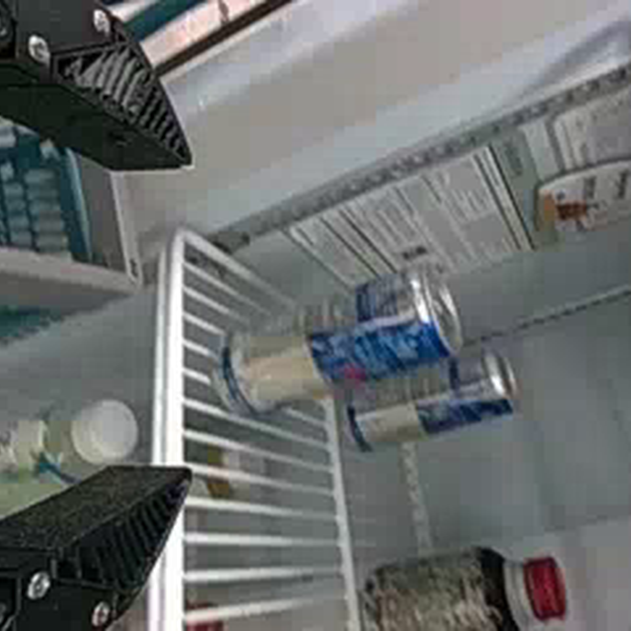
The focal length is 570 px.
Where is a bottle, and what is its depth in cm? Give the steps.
Position in the image: (466, 590)
Opposite edges: (364, 588), (563, 588)
Span in pixels = 563 - 364 = 199 px
Actual span ≈ 13.0 cm
Distance = focal length × actual span / span in pixels = 570 × 13.0 / 199 = 37.2 cm
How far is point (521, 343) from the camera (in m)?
0.58
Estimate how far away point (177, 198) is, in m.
0.33
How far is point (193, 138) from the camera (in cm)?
30.0
